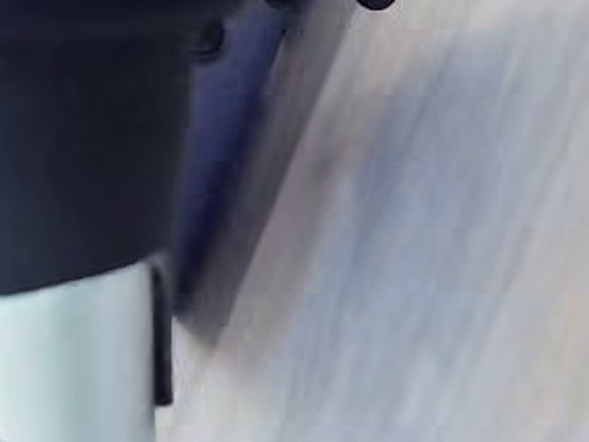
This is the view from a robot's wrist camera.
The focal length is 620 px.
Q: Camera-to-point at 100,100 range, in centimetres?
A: 4.8 cm.
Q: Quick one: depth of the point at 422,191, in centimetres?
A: 21.8 cm.
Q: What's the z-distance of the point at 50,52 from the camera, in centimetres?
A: 4.3 cm.
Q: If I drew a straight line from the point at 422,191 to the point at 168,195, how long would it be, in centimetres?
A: 16.6 cm.
